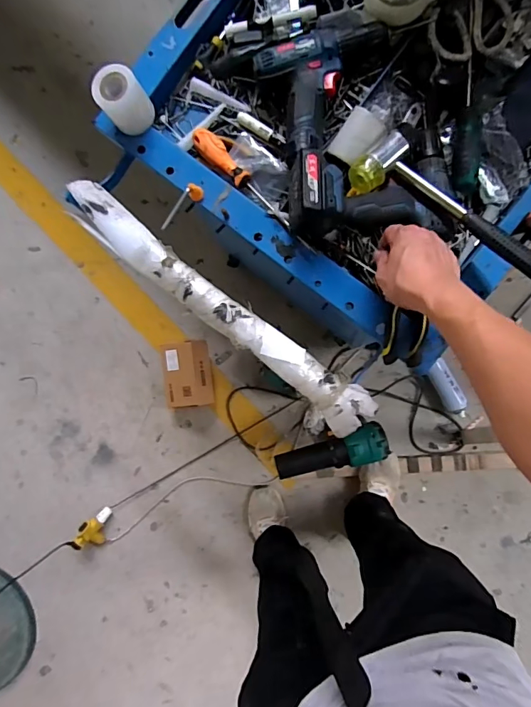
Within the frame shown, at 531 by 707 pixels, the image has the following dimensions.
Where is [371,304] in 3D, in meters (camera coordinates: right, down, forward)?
(0.141, -0.065, 0.587)

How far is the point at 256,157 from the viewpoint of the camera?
627 mm

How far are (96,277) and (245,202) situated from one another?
971 millimetres

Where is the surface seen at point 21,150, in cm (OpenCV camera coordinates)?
(-80.2, -66.8, 145.1)

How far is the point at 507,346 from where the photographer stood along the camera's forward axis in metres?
0.38

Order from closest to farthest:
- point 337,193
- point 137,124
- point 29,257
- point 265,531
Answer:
point 337,193
point 137,124
point 265,531
point 29,257

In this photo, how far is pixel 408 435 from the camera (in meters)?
1.31

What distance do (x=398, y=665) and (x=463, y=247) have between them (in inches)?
20.69

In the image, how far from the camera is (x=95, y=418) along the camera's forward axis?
1414 millimetres

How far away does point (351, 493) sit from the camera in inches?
51.75

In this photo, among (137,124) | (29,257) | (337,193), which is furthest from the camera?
(29,257)

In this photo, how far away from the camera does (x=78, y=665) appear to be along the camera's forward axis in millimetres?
1432

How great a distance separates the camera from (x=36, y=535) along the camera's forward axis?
1.37m

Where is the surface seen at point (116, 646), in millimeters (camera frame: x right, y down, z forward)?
(-478, 938, 1414)

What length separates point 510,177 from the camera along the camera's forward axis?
1.897 ft

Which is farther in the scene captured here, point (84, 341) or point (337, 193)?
point (84, 341)

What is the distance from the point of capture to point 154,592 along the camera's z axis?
1.39m

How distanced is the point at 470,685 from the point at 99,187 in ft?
2.39

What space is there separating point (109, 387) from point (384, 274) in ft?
3.70

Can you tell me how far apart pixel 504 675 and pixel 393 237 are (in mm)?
490

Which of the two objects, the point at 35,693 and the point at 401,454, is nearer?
the point at 401,454

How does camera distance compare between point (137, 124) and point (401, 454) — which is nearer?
point (137, 124)

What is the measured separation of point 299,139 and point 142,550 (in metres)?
1.30
